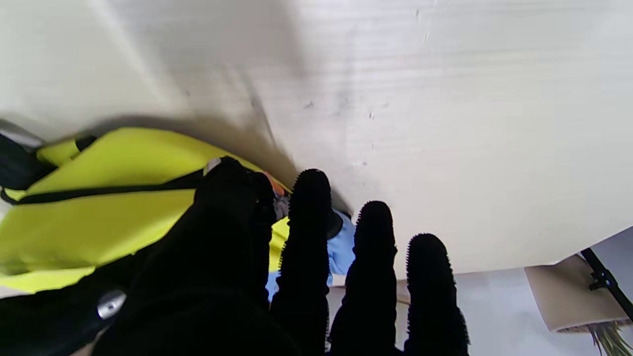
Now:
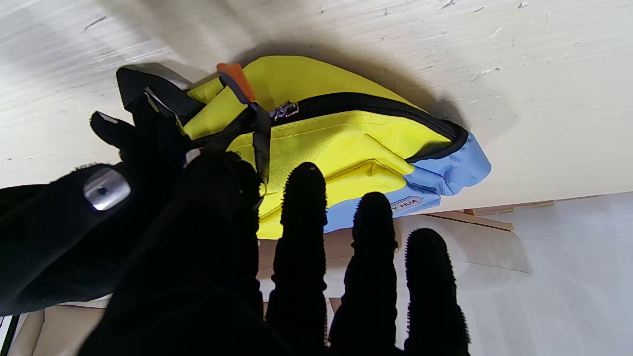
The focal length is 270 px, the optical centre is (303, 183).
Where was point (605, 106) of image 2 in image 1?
[458, 200]
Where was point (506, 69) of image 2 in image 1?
[372, 164]
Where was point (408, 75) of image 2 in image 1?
[286, 160]
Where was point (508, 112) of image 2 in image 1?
[383, 200]
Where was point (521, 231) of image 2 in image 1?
hidden
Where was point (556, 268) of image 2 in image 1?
hidden
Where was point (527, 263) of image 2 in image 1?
hidden
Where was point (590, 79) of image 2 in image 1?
[441, 179]
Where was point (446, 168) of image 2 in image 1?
[332, 251]
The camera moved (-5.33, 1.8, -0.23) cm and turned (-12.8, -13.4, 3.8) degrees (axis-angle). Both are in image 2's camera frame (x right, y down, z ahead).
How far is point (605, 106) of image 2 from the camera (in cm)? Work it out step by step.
Match in image 1: (458, 200)
Lens distortion: too large to triangulate
Depth by eye: about 27.1 cm
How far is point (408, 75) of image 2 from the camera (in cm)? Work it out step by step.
Match in image 1: (286, 160)
Lens distortion: small
Without the rotation = (286, 160) rotated by (12.8, 13.4, -3.8) degrees = (347, 95)
Shift in x = 347 - 408 = -61 px
Pixels from centre = 347 - 303 = 44 px
Depth = (focal length * move right - pixels from centre * move ahead) / shift = (270 * (-5.33) - 44 * (-0.23)) / (-61) = (-1439.1 - (-10.12)) / (-61) = -1428.98 / (-61) = 23.4 cm
